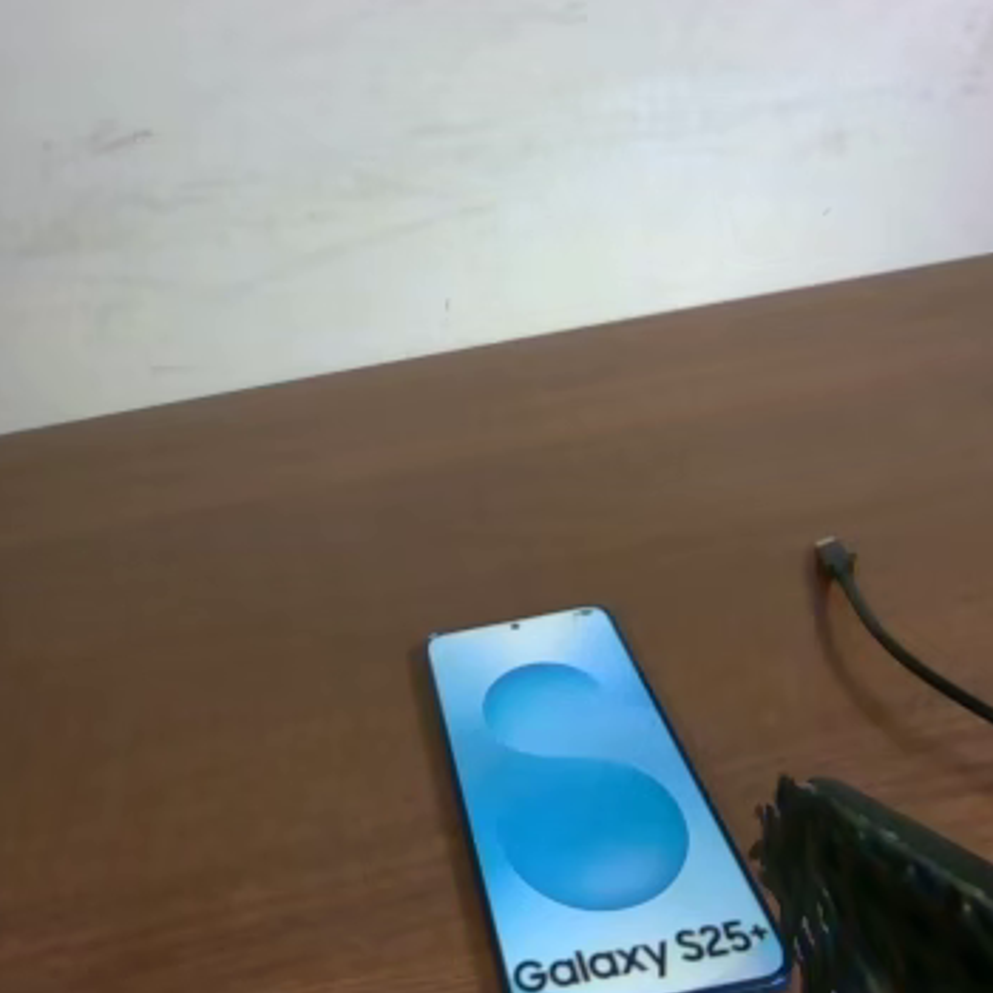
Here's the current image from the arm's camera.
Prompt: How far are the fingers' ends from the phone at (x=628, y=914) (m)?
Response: The phone at (x=628, y=914) is 0.198 meters away.

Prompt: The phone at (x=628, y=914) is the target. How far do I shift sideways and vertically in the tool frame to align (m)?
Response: Move the gripper 0.075 meters to the right and 0.148 meters down.

